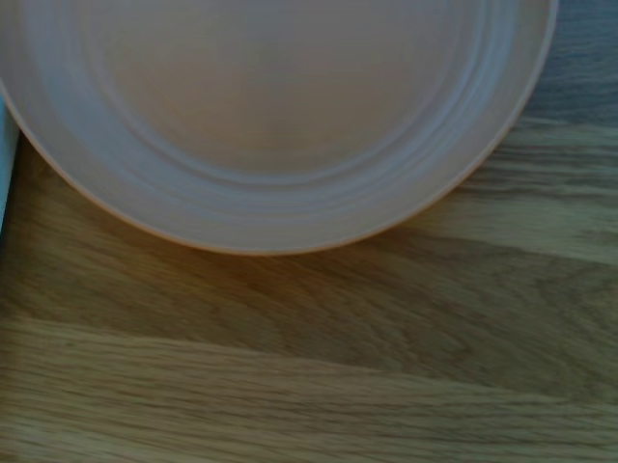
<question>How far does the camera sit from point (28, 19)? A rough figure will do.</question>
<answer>In camera coordinates, point (28, 19) has a depth of 20 cm.</answer>
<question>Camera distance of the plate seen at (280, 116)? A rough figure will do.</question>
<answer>The depth of the plate seen at (280, 116) is 20 cm.</answer>
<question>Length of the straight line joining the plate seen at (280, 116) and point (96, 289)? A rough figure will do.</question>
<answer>Between the plate seen at (280, 116) and point (96, 289), the distance is 9 cm.</answer>
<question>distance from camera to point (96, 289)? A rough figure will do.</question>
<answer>From the viewpoint of this photo, point (96, 289) is 20 cm away.</answer>
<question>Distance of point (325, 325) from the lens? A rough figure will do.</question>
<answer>Point (325, 325) lies at roughly 20 cm from the camera.</answer>
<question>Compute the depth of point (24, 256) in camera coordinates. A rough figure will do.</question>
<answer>Point (24, 256) sits 20 cm from the camera.</answer>
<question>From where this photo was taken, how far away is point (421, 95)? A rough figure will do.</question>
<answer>The distance between the lens and point (421, 95) is 20 cm.</answer>
